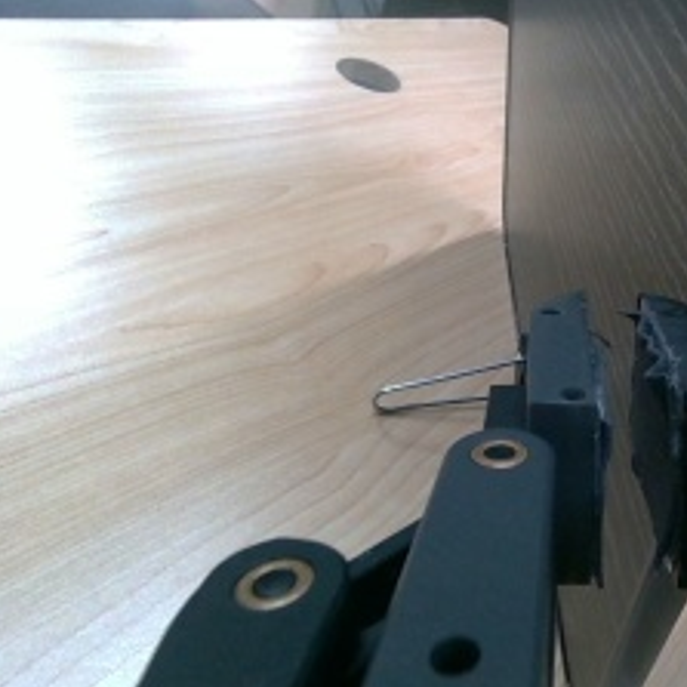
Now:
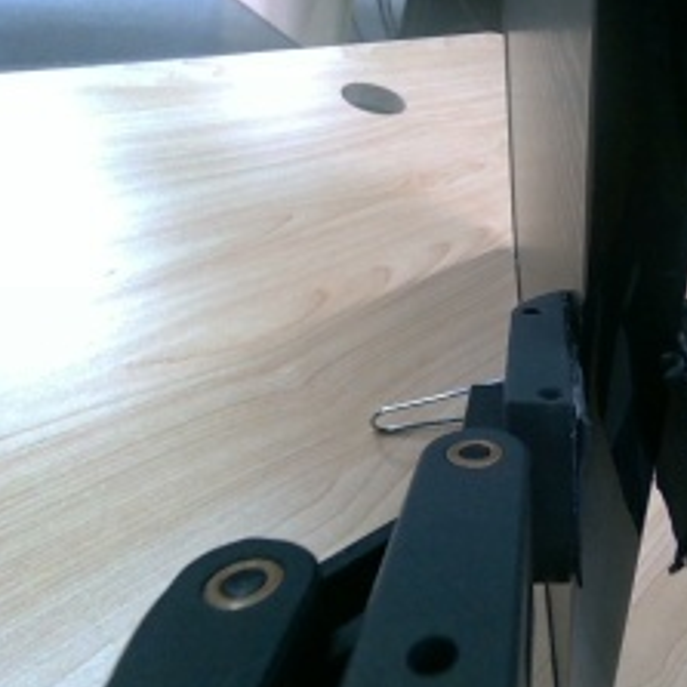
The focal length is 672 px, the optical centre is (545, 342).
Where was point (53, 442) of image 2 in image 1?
[45, 403]
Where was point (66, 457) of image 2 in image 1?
[59, 419]
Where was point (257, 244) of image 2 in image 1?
[253, 214]
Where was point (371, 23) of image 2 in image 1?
[350, 0]
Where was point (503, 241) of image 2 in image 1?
[496, 226]
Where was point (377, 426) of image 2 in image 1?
[377, 406]
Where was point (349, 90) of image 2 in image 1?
[344, 65]
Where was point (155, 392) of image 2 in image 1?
[150, 358]
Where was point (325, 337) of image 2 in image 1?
[322, 311]
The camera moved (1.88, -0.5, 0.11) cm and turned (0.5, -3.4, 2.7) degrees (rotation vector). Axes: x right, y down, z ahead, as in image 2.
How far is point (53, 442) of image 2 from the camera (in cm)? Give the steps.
Same point in image 1: (45, 403)
Lens distortion: small
Corrected for the turn = (45, 403) rotated by (-0.5, 3.4, -2.7) degrees = (107, 428)
Parallax in x = 107 − 53 = 54 px
Pixels from centre = 107 − 545 = -438 px
Depth = (focal length × move right − pixels from centre × move ahead) / parallax = (672 × 1.88 − (-438) × 0.11) / 54 = (1263.36 − (-48.18)) / 54 = 1311.54 / 54 = 24.3 cm
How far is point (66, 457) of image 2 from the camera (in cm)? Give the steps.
Same point in image 1: (59, 419)
Lens distortion: small
Corrected for the turn = (59, 419) rotated by (-0.5, 3.4, -2.7) degrees = (121, 443)
Parallax in x = 121 − 66 = 55 px
Pixels from centre = 121 − 545 = -424 px
Depth = (focal length × move right − pixels from centre × move ahead) / parallax = (672 × 1.88 − (-424) × 0.11) / 55 = (1263.36 − (-46.64)) / 55 = 1310 / 55 = 23.8 cm
